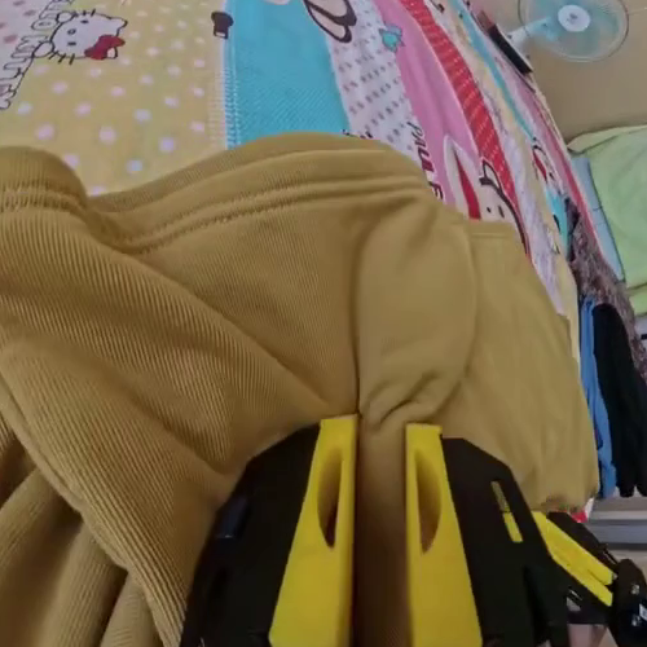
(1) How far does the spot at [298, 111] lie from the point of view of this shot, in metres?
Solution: That's 0.209 m.
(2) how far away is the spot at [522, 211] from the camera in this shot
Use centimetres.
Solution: Close to 42.7 cm.
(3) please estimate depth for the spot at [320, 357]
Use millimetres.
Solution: Approximately 128 mm.
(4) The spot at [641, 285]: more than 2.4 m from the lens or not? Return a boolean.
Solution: false
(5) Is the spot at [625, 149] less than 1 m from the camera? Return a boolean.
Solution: false
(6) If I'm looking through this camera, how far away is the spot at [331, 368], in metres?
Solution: The camera is 0.129 m from the spot at [331, 368].
